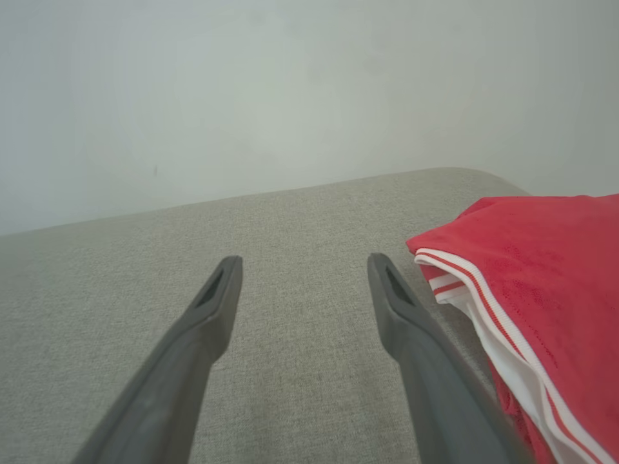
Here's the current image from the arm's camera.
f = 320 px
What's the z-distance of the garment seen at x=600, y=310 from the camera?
It's 147 mm away.
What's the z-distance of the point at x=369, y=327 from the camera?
It's 197 mm away.
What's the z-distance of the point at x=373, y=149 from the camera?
It's 573 mm away.
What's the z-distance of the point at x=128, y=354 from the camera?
It's 191 mm away.
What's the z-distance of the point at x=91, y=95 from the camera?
It's 480 mm away.
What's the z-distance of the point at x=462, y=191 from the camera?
It's 365 mm away.
